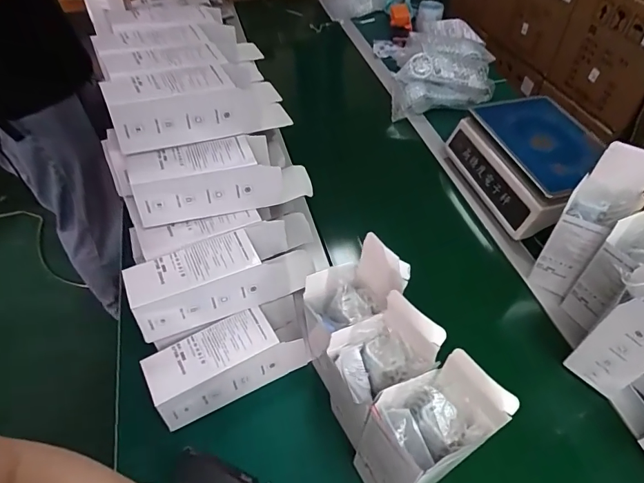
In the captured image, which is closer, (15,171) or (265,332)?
(265,332)

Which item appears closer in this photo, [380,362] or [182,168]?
[380,362]

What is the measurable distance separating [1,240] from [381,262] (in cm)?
181.9

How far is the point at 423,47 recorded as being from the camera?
1.020 m

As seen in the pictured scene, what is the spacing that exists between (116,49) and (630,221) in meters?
0.752

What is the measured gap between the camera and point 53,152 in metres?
0.974

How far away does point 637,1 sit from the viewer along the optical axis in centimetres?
115.1

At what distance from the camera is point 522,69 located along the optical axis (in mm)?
1661

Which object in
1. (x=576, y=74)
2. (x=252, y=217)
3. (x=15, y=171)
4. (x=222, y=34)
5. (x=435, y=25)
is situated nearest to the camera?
(x=252, y=217)

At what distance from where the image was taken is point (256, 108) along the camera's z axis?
0.630 m

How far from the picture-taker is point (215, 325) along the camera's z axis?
57.7cm

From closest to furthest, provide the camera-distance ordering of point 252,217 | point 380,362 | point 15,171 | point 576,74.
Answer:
point 380,362, point 252,217, point 15,171, point 576,74

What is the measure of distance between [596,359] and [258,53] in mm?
741

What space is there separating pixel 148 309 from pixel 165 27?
0.437 meters

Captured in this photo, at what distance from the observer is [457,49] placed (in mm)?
1051

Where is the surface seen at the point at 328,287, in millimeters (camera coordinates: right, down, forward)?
(8, 53, 489)

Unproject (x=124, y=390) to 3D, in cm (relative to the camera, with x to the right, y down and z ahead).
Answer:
(-24.8, 18.9, 55.0)

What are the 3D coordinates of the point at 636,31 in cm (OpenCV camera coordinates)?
(92.4, -61.8, 119.6)

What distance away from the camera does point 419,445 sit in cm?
41.1

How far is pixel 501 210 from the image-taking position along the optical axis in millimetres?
760

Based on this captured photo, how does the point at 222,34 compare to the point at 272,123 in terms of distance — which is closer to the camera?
the point at 272,123

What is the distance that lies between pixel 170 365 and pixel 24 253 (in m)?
1.519

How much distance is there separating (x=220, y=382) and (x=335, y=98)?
111.8cm
